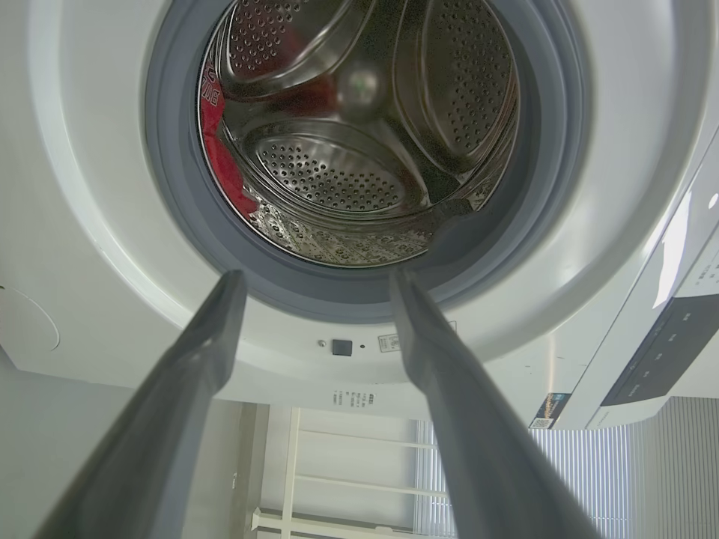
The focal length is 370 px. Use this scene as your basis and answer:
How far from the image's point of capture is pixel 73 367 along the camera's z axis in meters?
0.446

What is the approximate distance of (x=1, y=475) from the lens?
46.7cm

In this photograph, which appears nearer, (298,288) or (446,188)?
(298,288)

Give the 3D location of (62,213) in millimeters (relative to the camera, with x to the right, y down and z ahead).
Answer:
(-276, -52, 313)

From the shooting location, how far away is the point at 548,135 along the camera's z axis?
0.925 feet

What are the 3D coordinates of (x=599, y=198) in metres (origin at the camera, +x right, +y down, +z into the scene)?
(0.190, -0.057, 0.307)

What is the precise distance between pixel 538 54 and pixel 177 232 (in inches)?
13.05

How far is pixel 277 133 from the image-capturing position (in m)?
0.676

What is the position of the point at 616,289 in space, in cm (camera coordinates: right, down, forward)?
(22.1, 1.7, 33.7)

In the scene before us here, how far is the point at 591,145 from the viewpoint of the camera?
287 millimetres

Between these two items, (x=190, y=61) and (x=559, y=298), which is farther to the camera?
(x=559, y=298)

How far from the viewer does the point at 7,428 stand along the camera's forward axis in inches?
18.73

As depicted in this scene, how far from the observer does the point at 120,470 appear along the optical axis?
0.058 metres

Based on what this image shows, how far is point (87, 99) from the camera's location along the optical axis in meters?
0.275

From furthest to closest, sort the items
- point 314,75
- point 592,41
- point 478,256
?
point 314,75
point 478,256
point 592,41

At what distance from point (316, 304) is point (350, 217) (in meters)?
0.405

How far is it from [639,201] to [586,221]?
39 mm

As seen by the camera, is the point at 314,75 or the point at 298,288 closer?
the point at 298,288

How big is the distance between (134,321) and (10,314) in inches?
6.61

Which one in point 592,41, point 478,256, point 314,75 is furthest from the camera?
point 314,75

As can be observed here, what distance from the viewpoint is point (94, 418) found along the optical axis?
0.662 metres

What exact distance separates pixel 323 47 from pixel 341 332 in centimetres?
46.5

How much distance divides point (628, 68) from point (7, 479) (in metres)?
0.850
